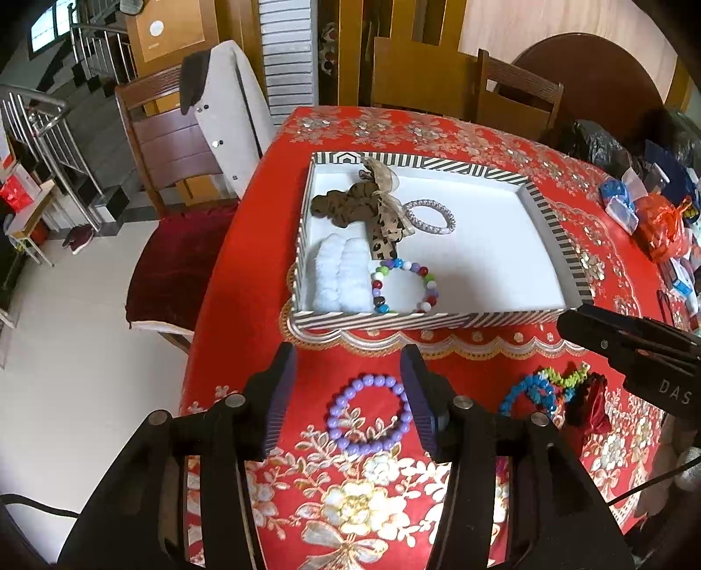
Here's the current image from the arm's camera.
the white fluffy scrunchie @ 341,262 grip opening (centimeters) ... 4
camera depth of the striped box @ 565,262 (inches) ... 10
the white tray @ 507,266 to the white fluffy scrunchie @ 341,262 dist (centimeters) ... 20
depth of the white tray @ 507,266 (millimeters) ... 277
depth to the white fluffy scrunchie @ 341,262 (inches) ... 9
